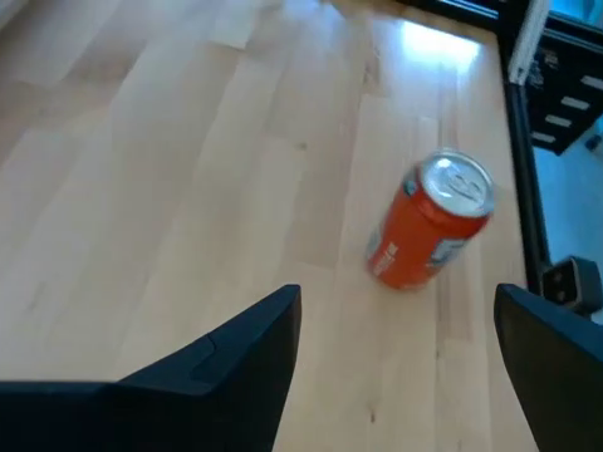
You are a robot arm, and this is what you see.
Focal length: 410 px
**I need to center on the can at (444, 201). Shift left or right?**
right

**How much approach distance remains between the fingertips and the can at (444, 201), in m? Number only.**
0.154

